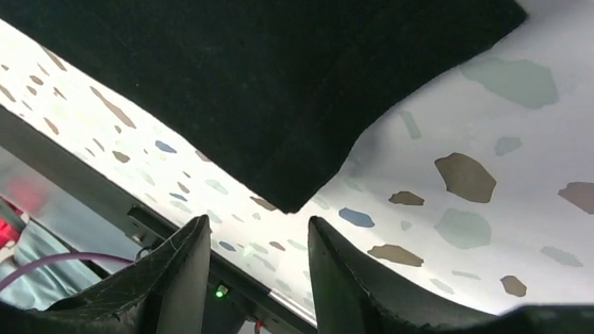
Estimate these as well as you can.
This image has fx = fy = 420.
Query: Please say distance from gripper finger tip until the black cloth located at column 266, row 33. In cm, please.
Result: 6.7 cm
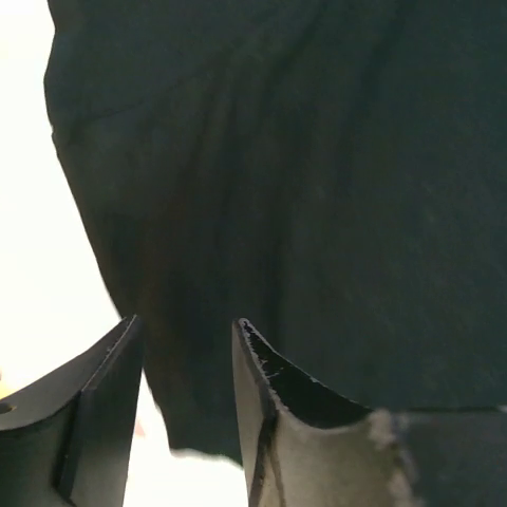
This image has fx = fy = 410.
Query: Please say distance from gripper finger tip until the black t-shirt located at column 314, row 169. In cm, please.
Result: 9.4 cm
